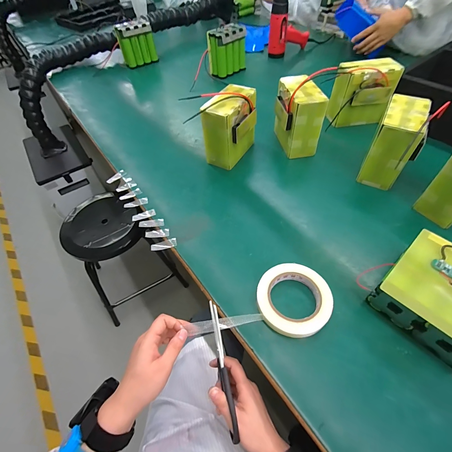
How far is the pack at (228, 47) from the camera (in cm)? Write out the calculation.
Opposite edges: (225, 24), (225, 78)
Real span ~ 20.6 cm
Span in the image = 78 - 24 = 54 px
Focal length ~ 250 px
Distance from the camera = focal length * real span / span in the image = 250 * 20.6 / 54 = 95.4 cm
